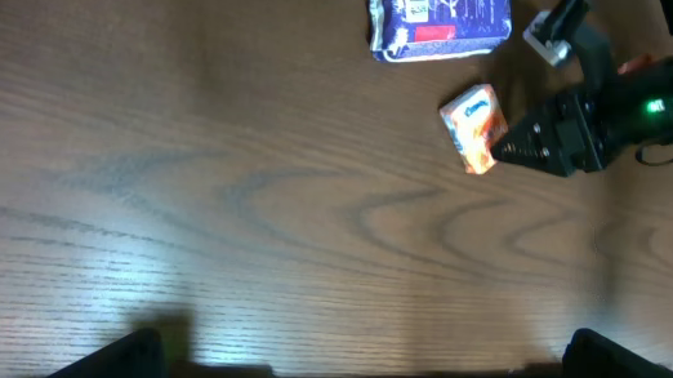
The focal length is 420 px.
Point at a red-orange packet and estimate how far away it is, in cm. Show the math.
Location: (472, 114)
Endpoints: (463, 94), (494, 163)
Size in the image = sqrt((494 - 463)^2 + (163 - 94)^2) = 76 px
Real size ≈ 7.8 cm
Depth = focal length * real size / size in the image = 420 * 7.8 / 76 = 43.1 cm
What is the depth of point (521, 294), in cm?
49.4
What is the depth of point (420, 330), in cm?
44.5
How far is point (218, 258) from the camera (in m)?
0.353
